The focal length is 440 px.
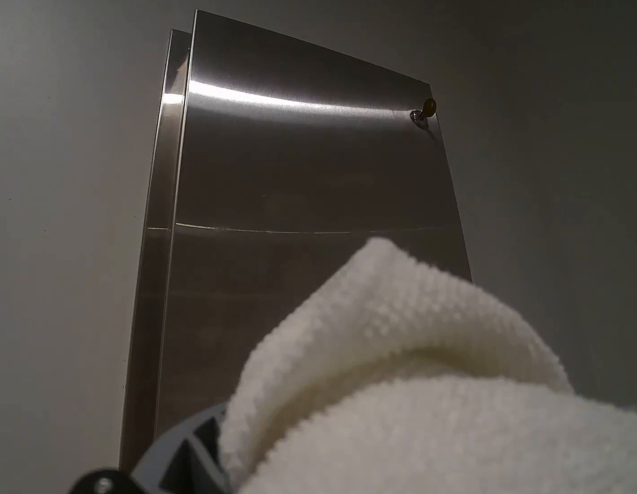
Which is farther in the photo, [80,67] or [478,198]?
[478,198]

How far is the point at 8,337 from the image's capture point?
0.952 ft

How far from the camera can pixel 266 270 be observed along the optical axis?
1.164ft

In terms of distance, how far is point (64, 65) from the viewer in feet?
1.350

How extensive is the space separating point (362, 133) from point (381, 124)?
0.036 metres

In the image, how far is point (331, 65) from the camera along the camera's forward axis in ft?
1.647

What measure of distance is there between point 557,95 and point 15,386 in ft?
2.720

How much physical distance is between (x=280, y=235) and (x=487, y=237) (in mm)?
333

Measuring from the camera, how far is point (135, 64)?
0.451 metres

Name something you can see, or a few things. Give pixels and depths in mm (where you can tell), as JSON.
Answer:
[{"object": "cloth", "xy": [469, 491]}, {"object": "steel", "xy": [311, 160], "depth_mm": 427}]

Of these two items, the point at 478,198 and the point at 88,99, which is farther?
the point at 478,198

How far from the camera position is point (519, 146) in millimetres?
725

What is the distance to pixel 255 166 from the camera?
39.4 centimetres

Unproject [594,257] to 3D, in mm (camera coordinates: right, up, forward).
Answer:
(404, -11, 635)

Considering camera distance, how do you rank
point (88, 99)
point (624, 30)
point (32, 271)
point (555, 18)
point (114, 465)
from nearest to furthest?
point (114, 465), point (32, 271), point (88, 99), point (624, 30), point (555, 18)

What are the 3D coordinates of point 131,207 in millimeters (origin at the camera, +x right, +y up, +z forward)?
(-167, 38, 380)

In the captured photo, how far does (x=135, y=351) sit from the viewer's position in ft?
1.043

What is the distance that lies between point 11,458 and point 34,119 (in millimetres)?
300
